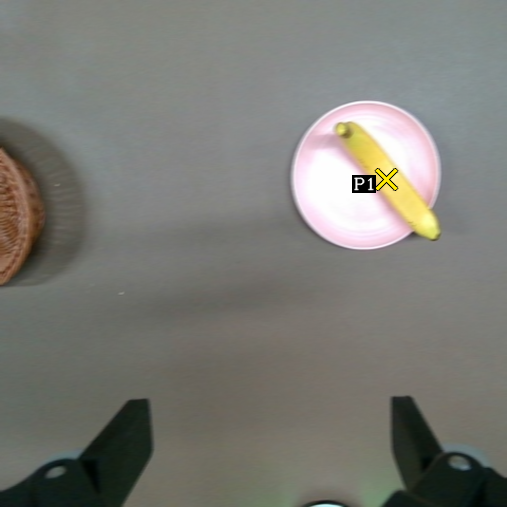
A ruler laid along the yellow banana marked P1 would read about nineteen centimetres.
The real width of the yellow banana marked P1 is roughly four centimetres.
